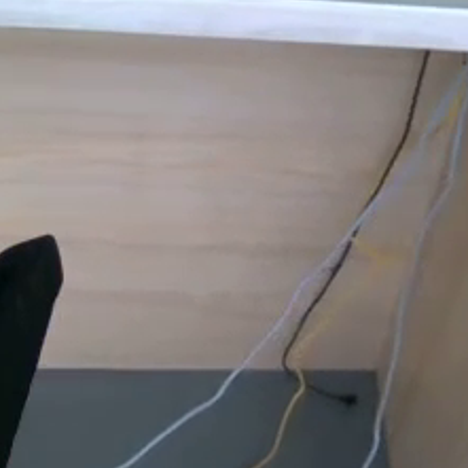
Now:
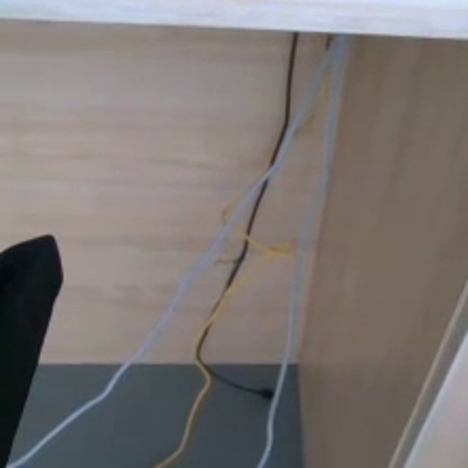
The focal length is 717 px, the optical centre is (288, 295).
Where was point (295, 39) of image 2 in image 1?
[426, 55]
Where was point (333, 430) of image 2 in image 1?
[449, 436]
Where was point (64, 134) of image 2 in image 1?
[185, 144]
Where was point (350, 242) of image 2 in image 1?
out of view
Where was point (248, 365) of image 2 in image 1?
[330, 371]
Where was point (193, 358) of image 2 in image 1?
[280, 365]
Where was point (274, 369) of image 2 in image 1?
[365, 376]
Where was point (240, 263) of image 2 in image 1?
[337, 271]
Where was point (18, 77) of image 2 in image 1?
[148, 88]
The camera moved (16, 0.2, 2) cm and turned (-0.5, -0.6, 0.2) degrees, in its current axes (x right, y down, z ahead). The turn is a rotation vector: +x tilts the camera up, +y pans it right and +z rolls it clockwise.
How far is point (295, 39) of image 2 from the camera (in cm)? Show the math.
Match in image 1: (426, 55)
Lens distortion: small
Without the rotation = (426, 55) rotated by (0.5, 0.6, -0.2) degrees = (433, 47)
Shift in x = 433 - 295 = 138 px
Pixels from centre = 433 - 288 = 145 px
Depth = (focal length · move right - pixels from centre · move ahead) / shift = (717 · 16 - 145 · 2) / 138 = (11472 - 290) / 138 = 11182 / 138 = 81.0 cm
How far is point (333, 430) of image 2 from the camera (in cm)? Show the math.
Match in image 1: (449, 436)
Lens distortion: small
Without the rotation = (449, 436) rotated by (0.5, 0.6, -0.2) degrees = (457, 429)
Shift in x = 457 - 333 = 124 px
Pixels from centre = 457 - 288 = 169 px
Depth = (focal length · move right - pixels from centre · move ahead) / shift = (717 · 16 - 169 · 2) / 124 = (11472 - 338) / 124 = 11134 / 124 = 89.8 cm
